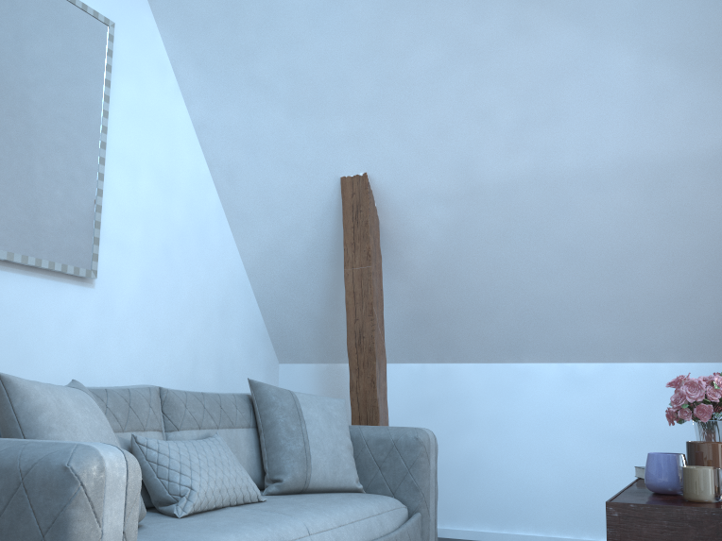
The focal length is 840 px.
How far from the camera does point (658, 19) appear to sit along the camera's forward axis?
11.2 feet

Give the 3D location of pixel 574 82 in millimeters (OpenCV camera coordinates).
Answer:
(934, -825, 3673)

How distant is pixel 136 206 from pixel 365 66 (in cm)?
127

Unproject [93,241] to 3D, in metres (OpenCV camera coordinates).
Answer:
(-1.16, -0.13, 3.63)

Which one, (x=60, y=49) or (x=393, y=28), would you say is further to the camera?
(x=393, y=28)

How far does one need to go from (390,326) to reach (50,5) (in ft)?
7.86

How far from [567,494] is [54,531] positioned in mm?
3239

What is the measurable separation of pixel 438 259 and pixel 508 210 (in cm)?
49

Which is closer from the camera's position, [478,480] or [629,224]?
[629,224]

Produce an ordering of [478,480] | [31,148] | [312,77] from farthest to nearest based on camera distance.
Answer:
[478,480] → [312,77] → [31,148]

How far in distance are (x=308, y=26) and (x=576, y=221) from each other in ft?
5.17

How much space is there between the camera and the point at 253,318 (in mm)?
4913

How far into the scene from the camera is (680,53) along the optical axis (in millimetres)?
3471

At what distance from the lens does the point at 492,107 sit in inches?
152

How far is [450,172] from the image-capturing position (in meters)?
4.10

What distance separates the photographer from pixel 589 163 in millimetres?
3850

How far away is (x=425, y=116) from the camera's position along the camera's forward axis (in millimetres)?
3981

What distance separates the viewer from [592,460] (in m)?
4.36

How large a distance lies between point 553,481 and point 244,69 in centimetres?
265

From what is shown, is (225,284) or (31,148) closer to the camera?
(31,148)

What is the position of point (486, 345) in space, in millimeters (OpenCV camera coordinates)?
(685, 408, 4591)

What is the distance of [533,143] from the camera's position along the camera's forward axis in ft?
12.7

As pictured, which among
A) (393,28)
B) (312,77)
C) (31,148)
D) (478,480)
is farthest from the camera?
(478,480)
